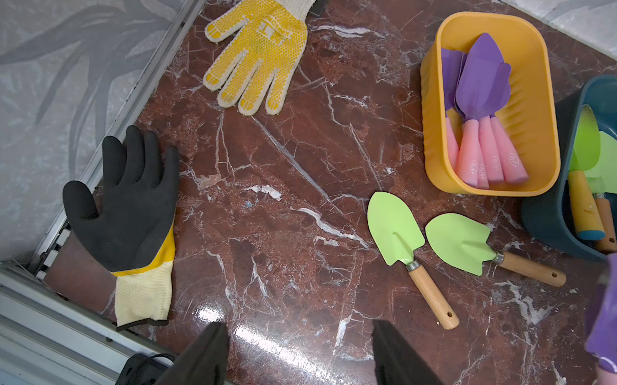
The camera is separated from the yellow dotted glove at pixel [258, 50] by 37.3 cm.
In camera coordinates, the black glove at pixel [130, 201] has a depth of 29.3 cm.
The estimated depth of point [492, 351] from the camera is 35.1 cm.
